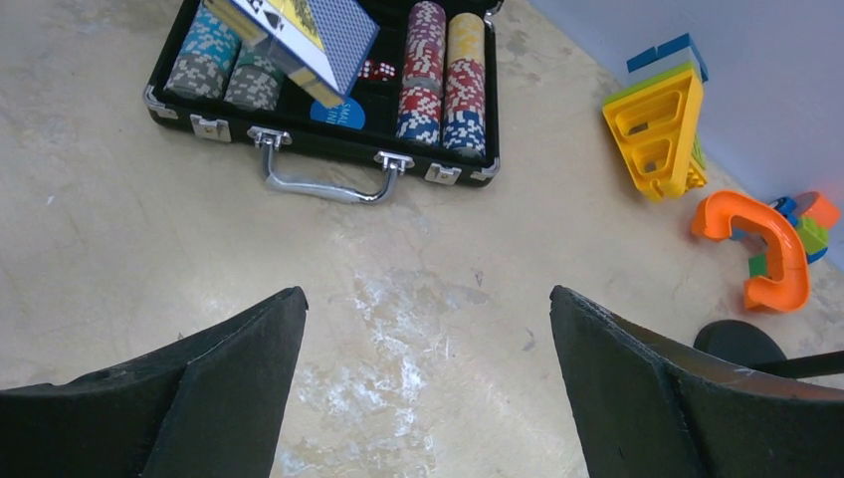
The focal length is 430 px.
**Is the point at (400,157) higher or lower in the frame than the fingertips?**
higher

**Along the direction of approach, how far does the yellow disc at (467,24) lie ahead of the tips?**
39.1 cm

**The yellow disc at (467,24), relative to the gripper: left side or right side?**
right

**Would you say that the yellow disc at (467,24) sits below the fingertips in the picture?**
no

